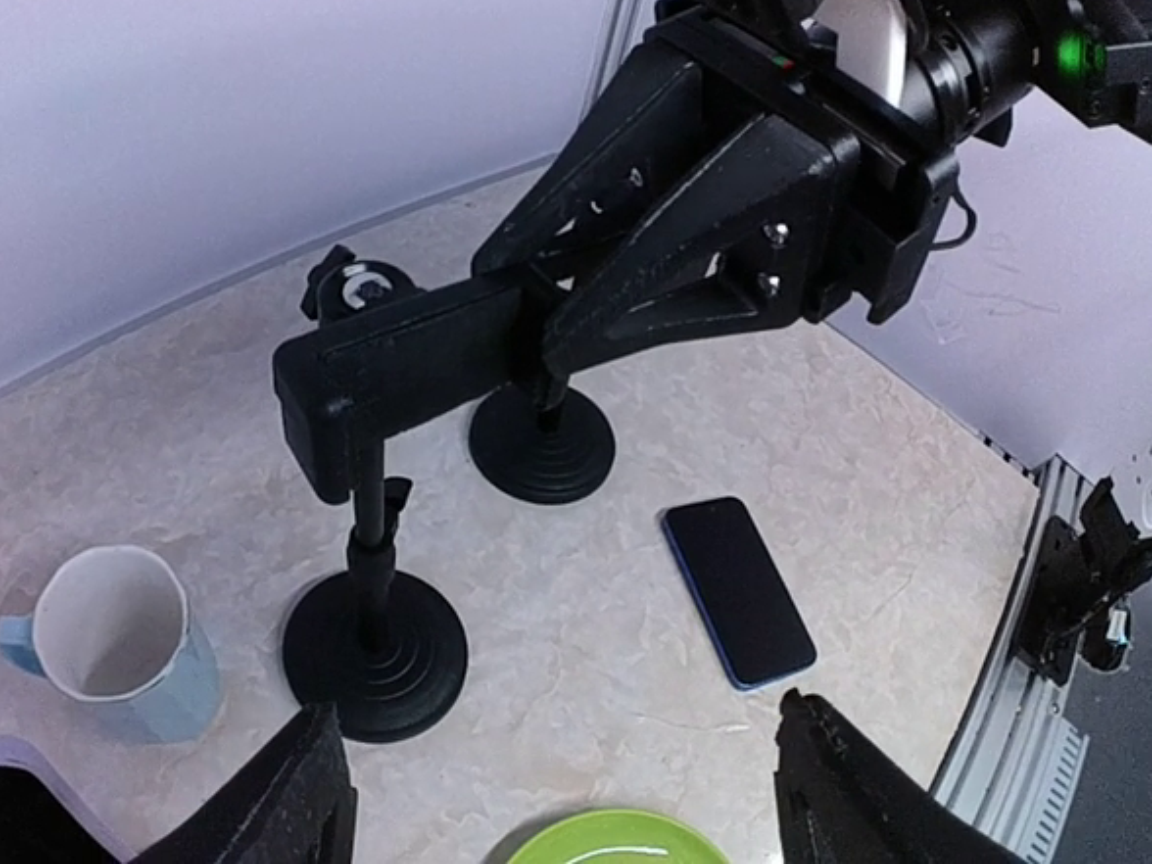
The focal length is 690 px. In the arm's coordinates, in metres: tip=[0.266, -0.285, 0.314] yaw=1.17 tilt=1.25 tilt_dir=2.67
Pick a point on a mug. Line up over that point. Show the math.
Mug: pixel (110, 633)
Going straight down, the gripper lands: below the picture
Error right in the picture ≈ -0.199 m
Error up in the picture ≈ 0.099 m
Picture right, in the arm's axes = (cos(yaw), sin(yaw)) = (cos(1.17), sin(1.17)) = (0.390, 0.921)
Picture up, in the arm's axes = (-sin(yaw), cos(yaw)) = (-0.921, 0.390)
Move = error right * picture right + error up * picture up = -0.199 * (0.390, 0.921) + 0.099 * (-0.921, 0.390) = (-0.169, -0.145) m
Target = tip + move = (0.266, -0.285) + (-0.169, -0.145) = (0.097, -0.430) m
Distance to move = sqrt((-0.169)^2 + (-0.145)^2) = 0.223 m
Already lined up (within 0.02 m)? 0.223 >= 0.02, so no
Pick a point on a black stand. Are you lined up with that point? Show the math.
Black stand: pixel (371, 639)
Going straight down, the gripper lands: below the picture
Error right in the picture ≈ -0.053 m
Error up in the picture ≈ 0.130 m
Picture right, in the arm's axes = (cos(yaw), sin(yaw)) = (cos(1.17), sin(1.17)) = (0.390, 0.921)
Picture up, in the arm's axes = (-sin(yaw), cos(yaw)) = (-0.921, 0.390)
Move = error right * picture right + error up * picture up = -0.053 * (0.390, 0.921) + 0.130 * (-0.921, 0.390) = (-0.140, 0.002) m
Target = tip + move = (0.266, -0.285) + (-0.140, 0.002) = (0.126, -0.283) m
Distance to move = sqrt((-0.140)^2 + 0.002^2) = 0.140 m
Lined up (within 0.02 m)? 0.140 >= 0.02, so no
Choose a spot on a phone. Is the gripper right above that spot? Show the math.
Phone: pixel (763, 643)
Going straight down, the gripper lands: below the picture
Error right in the picture ≈ 0.204 m
Error up in the picture ≈ 0.159 m
Picture right, in the arm's axes = (cos(yaw), sin(yaw)) = (cos(1.17), sin(1.17)) = (0.390, 0.921)
Picture up, in the arm's axes = (-sin(yaw), cos(yaw)) = (-0.921, 0.390)
Move = error right * picture right + error up * picture up = 0.204 * (0.390, 0.921) + 0.159 * (-0.921, 0.390) = (-0.067, 0.250) m
Target = tip + move = (0.266, -0.285) + (-0.067, 0.250) = (0.199, -0.035) m
Distance to move = sqrt((-0.067)^2 + 0.250^2) = 0.259 m
Lined up (within 0.02 m)? 0.259 >= 0.02, so no
